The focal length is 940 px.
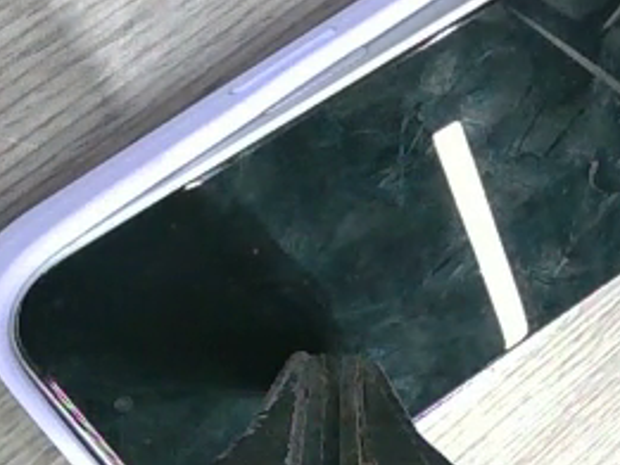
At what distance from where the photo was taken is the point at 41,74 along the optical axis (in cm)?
12.5

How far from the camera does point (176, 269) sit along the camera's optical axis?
0.431 feet

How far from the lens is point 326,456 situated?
0.099 m

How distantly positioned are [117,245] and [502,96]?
6.3 cm

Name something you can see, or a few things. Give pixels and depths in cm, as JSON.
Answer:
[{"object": "lavender phone case", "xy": [305, 60], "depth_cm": 13.3}]

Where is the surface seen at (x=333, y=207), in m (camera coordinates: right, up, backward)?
(0.004, 0.004, -0.140)

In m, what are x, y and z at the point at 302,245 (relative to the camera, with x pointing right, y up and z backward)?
(-0.001, -0.002, -0.140)

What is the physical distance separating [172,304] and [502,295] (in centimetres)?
6.2

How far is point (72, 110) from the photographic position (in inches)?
5.07

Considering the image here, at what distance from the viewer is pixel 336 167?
0.136 metres

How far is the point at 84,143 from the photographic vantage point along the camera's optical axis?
131 millimetres

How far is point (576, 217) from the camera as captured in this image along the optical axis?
16.4cm

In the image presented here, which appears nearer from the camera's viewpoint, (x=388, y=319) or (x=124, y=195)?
(x=124, y=195)

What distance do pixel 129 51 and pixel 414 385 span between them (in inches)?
3.02

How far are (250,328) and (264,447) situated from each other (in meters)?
0.042

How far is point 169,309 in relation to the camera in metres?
0.134
